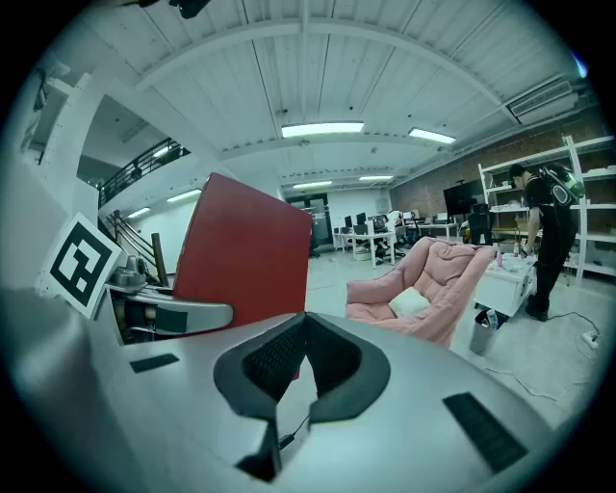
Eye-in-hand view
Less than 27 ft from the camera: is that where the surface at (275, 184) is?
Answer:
Yes
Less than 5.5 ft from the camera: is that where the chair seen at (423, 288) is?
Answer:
Yes
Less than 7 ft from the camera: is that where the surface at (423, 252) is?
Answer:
Yes
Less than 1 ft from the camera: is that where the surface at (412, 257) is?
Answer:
No
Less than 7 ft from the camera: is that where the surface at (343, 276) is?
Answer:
No
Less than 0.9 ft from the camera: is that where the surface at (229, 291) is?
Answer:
Yes
